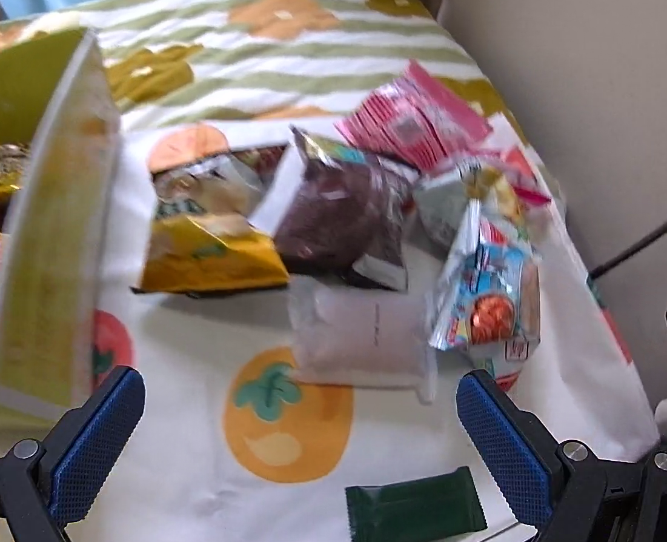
[request] depth of the green cardboard box seen at <42, 264>
Report lengths in m. Roughly is fine.
[reply] 0.16
[request] How far is the white pouch seen at <357, 337> from where the picture was taken? Report lengths in m. Roughly is fine.
[reply] 0.24
[request] what depth is the dark maroon bag seen at <345, 216> at
Report lengths in m. Roughly is fine.
[reply] 0.25
[request] Out of the pink pack seen at <412, 122> and the yellow bag seen at <206, 252>, which is closer in?
[reply] yellow bag
[request] I'd like the distance from the camera to the blue-and-red pack seen at <491, 294>. Report lengths in m. Roughly is fine.
[reply] 0.23
[request] What is the distance between the camera and the point at <440, 79>? Report lengths in m. Roughly is fine.
[reply] 0.76
[request] I'd like to know which is nearer the camera: the point at <328, 342> or the point at <419, 116>.
[reply] point at <328, 342>
